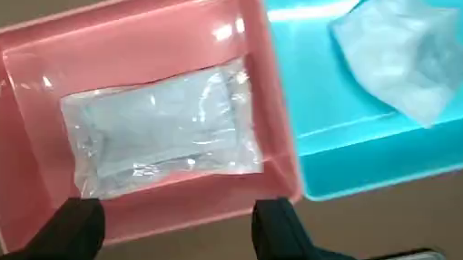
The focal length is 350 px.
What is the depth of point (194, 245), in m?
0.48
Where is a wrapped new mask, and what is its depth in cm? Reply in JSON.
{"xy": [162, 131], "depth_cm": 42.1}
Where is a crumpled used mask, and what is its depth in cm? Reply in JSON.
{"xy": [403, 60], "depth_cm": 42.6}
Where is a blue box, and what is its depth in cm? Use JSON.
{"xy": [316, 30], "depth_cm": 43.1}
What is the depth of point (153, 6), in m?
0.41
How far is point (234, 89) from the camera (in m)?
0.41
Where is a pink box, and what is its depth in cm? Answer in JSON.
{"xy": [126, 47], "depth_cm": 43.3}
